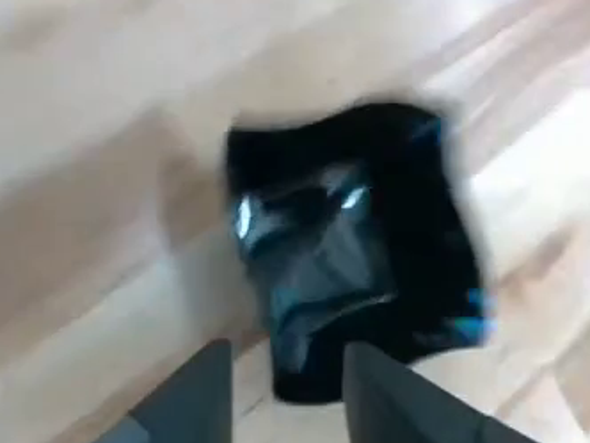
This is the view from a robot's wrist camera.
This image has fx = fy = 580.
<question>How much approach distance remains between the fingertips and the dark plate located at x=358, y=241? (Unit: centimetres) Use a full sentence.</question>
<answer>Depth-wise, along the approach, the dark plate located at x=358, y=241 lies in front of the fingers by 7.0 centimetres.</answer>
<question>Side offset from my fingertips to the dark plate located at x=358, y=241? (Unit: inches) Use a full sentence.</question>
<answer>To line the gripper up with the dark plate located at x=358, y=241, it needs to move 0.9 inches to the right.</answer>
